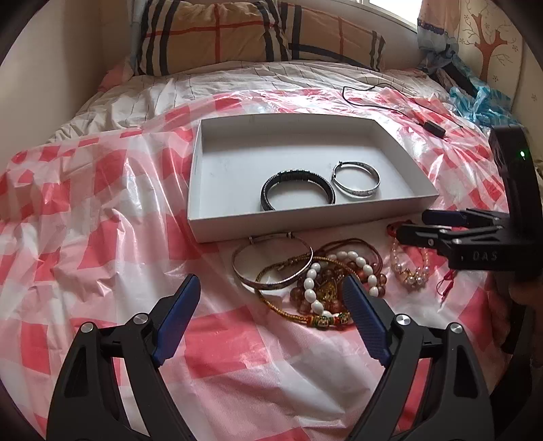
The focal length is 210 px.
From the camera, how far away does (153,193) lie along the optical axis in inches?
7.90

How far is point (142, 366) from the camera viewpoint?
4.5 cm

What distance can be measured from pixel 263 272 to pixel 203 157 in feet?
0.575

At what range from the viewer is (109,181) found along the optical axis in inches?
7.73

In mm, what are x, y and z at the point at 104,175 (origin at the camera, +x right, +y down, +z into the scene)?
(-212, -58, 200)

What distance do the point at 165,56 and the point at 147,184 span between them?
2.372 feet

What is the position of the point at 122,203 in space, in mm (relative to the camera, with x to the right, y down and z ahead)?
(-157, -19, 181)

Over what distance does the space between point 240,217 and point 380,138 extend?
27.9 centimetres

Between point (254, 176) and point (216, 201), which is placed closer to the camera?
point (216, 201)

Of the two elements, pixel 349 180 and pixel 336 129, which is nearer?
pixel 349 180

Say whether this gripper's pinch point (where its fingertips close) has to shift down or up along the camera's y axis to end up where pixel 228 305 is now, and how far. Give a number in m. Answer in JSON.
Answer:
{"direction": "down", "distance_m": 0.030}

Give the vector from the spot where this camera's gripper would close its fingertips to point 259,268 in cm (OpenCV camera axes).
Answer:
(-0.9, 0.5, 4.0)

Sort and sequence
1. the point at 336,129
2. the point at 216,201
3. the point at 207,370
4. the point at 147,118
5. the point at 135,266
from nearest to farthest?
the point at 207,370, the point at 135,266, the point at 216,201, the point at 336,129, the point at 147,118

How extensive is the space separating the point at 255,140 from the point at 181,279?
212 millimetres

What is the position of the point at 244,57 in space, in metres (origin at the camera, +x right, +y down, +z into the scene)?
(-0.100, -0.643, 0.631)

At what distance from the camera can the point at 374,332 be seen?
0.069m

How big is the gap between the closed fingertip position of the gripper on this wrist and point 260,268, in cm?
4.2

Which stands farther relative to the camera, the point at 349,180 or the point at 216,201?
the point at 349,180

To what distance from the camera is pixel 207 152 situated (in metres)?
0.264

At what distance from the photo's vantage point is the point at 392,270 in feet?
0.547

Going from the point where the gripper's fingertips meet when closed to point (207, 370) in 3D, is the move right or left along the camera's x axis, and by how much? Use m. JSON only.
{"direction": "left", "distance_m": 0.039}

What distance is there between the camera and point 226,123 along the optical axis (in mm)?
270

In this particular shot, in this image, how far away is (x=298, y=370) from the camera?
10.7cm

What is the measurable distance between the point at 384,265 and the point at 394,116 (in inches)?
17.33

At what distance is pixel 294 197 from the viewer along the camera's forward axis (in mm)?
220

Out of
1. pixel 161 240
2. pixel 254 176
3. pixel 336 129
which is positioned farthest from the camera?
pixel 336 129

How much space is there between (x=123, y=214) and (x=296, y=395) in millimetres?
215
